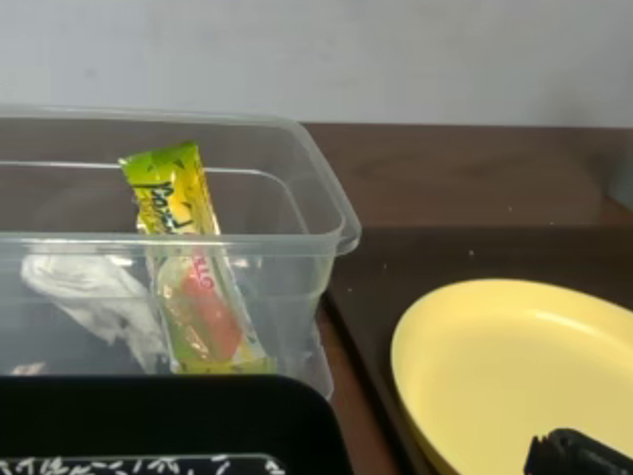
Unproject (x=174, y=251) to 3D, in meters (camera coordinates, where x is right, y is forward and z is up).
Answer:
(-0.056, 0.254, -0.006)

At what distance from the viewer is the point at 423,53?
2.104ft

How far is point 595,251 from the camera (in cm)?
50.9

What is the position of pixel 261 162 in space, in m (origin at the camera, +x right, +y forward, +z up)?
(-0.032, 0.371, 0.042)

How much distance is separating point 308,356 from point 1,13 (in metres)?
0.386

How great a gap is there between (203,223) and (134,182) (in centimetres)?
4.4

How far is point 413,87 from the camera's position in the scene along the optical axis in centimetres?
65.8

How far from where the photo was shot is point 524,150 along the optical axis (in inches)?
26.39

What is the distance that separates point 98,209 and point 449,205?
0.289 meters

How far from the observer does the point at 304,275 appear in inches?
10.99

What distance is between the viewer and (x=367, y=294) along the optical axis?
416 millimetres

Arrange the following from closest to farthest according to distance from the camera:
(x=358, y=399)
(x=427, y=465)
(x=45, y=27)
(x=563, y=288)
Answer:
(x=427, y=465) < (x=358, y=399) < (x=563, y=288) < (x=45, y=27)

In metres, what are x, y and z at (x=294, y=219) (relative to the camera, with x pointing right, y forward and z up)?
(-0.013, 0.342, 0.009)

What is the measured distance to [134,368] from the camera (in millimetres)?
285

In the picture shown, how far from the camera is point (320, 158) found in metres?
0.328

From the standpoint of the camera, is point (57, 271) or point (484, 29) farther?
point (484, 29)

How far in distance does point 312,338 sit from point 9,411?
0.533 ft

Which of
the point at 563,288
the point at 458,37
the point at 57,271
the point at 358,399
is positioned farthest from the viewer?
the point at 458,37

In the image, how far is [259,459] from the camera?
0.957 ft

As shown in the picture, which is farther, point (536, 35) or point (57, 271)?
point (536, 35)

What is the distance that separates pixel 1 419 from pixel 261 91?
0.422 m

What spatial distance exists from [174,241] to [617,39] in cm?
60.2

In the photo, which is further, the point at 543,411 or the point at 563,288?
the point at 563,288
